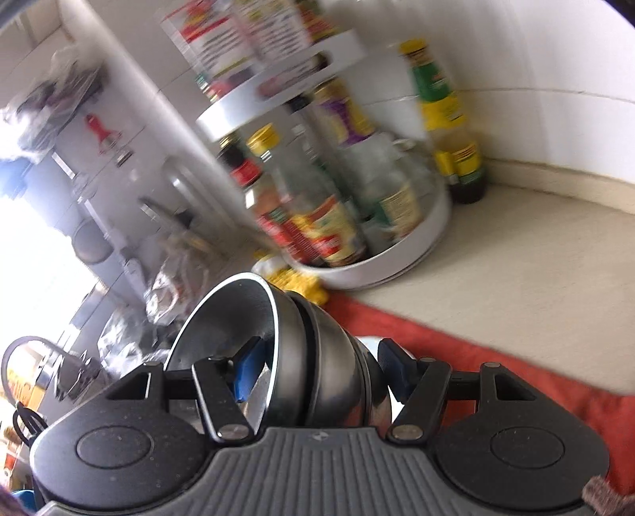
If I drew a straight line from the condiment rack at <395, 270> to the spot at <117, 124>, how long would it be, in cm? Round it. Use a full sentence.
The spot at <117, 124> lies at a distance from the condiment rack at <395, 270> of about 74 cm.
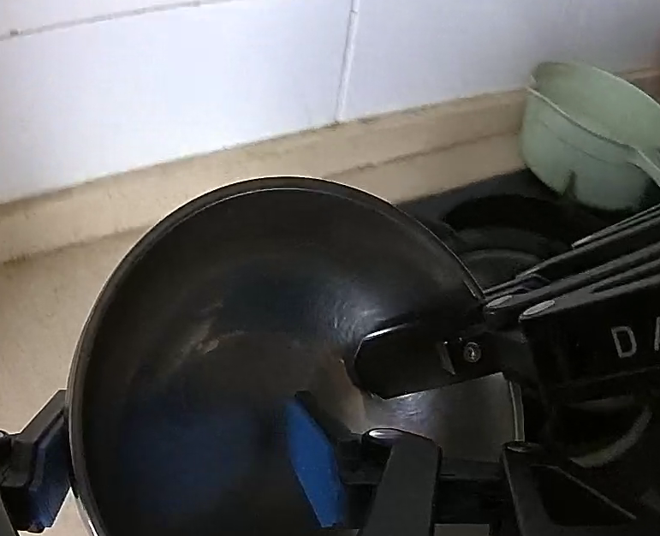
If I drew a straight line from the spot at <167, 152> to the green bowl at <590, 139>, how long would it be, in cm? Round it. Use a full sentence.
The green bowl at <590, 139> lies at a distance from the spot at <167, 152> of about 35 cm.
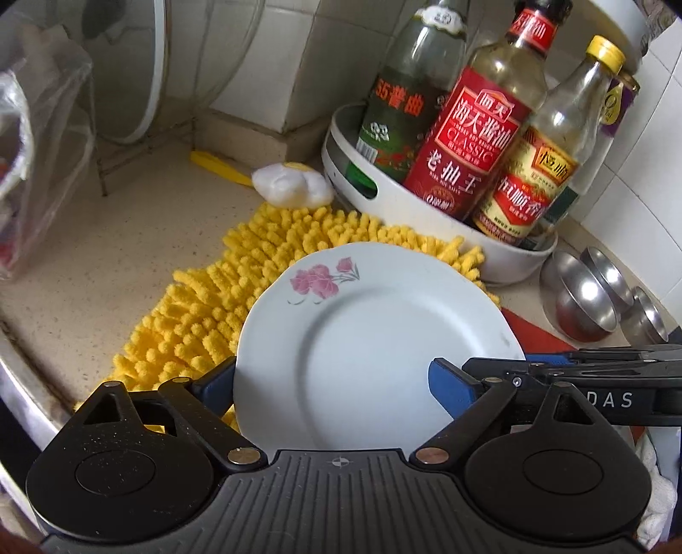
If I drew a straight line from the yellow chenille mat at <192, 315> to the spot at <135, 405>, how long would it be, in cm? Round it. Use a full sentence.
The spot at <135, 405> lies at a distance from the yellow chenille mat at <192, 315> of about 8 cm.
